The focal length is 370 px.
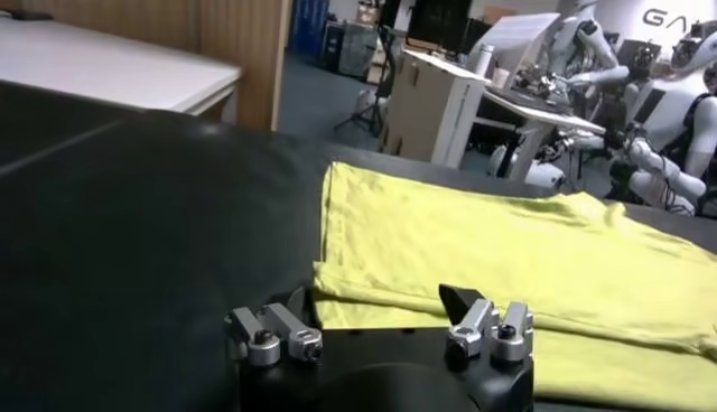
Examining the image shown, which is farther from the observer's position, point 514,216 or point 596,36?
point 596,36

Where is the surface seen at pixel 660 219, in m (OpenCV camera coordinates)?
(0.521, 0.022, 0.629)

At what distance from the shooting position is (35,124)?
44.5cm

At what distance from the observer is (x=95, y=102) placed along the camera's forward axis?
0.55 m

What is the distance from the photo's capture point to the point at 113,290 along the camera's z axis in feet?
0.83

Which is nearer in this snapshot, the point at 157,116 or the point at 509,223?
the point at 509,223

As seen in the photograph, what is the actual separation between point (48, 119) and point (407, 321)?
512 mm

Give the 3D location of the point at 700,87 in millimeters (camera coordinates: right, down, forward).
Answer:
(1574, -549, 1679)

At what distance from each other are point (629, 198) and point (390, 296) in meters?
2.24

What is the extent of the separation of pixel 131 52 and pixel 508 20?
267.2cm

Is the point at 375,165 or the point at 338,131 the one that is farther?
the point at 338,131

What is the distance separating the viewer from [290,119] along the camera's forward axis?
11.125 feet

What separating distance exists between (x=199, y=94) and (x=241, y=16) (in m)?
0.44

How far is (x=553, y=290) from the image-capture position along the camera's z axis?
14.45 inches

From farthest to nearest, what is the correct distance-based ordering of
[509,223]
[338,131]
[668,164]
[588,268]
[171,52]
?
[338,131] > [668,164] > [171,52] > [509,223] > [588,268]

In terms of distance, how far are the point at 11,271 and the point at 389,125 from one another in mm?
1677

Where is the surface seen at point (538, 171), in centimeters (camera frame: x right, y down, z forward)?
(137.8, -27.2, 281.5)

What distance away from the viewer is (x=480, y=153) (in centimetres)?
366.5

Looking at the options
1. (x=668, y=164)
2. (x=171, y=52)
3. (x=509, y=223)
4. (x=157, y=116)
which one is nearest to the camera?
(x=509, y=223)

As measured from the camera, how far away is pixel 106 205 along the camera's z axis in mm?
336

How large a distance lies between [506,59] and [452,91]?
1504 millimetres

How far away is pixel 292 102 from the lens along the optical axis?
3903 mm

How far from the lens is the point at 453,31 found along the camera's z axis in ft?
6.66
